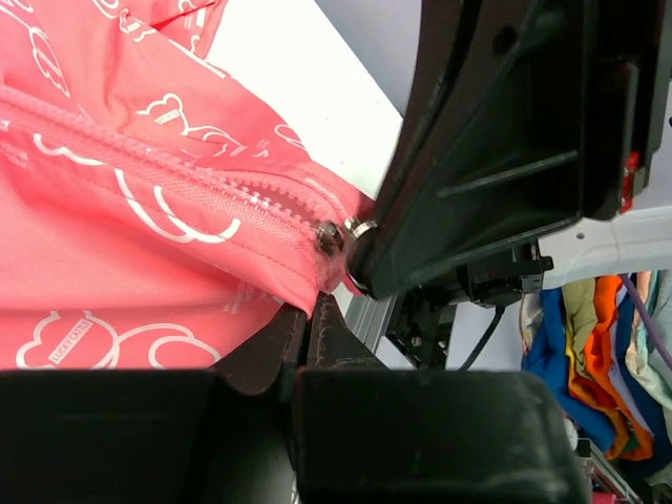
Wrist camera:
the surface at [58, 313] camera range	142 millimetres
farther from lens, the surface at [636, 257] or the surface at [461, 474]	The surface at [636, 257]
distance camera to the surface at [508, 38]	117 millimetres
deeper object, the surface at [278, 466] vs the surface at [89, 432]	The surface at [278, 466]
the surface at [636, 257]–the surface at [461, 474] distance	430 millimetres
viewer distance to the surface at [68, 228]	133 millimetres
